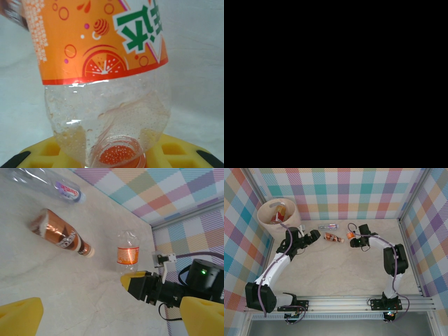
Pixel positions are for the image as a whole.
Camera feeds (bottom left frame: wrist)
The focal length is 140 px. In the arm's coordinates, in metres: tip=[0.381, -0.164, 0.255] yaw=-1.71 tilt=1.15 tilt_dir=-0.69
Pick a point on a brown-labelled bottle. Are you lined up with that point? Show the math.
Brown-labelled bottle: pixel (61, 238)
Spot straight below the gripper: (5, 311)
Gap right in the image ~ 0.042 m
Gap up in the image ~ 0.136 m
Image right, in the arm's axes = (cos(yaw), sin(yaw)) = (cos(-1.71), sin(-1.71)) = (-0.139, -0.990)
Image up, in the arm's axes = (-sin(yaw), cos(yaw)) = (0.990, -0.139)
Move = gap right * image right + gap up * image up = 0.042 * (-0.139, -0.990) + 0.136 * (0.990, -0.139) = (0.129, -0.060) m
New position = tip + move = (0.381, -0.164) + (0.129, -0.060) = (0.510, -0.224) m
Length of the move = sqrt(0.129**2 + (-0.060)**2) = 0.142 m
Lined up (within 0.02 m)? 0.142 >= 0.02, so no
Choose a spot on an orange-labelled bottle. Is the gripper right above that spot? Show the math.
Orange-labelled bottle: pixel (127, 252)
Spot straight below the gripper: (5, 311)
Gap right in the image ~ 0.190 m
Gap up in the image ~ 0.138 m
Image right, in the arm's axes = (cos(yaw), sin(yaw)) = (cos(-1.71), sin(-1.71)) = (-0.139, -0.990)
Image up, in the arm's axes = (-sin(yaw), cos(yaw)) = (0.990, -0.139)
Move = gap right * image right + gap up * image up = 0.190 * (-0.139, -0.990) + 0.138 * (0.990, -0.139) = (0.110, -0.207) m
New position = tip + move = (0.381, -0.164) + (0.110, -0.207) = (0.491, -0.371) m
Length of the move = sqrt(0.110**2 + (-0.207)**2) = 0.234 m
Lined up (within 0.02 m)? 0.234 >= 0.02, so no
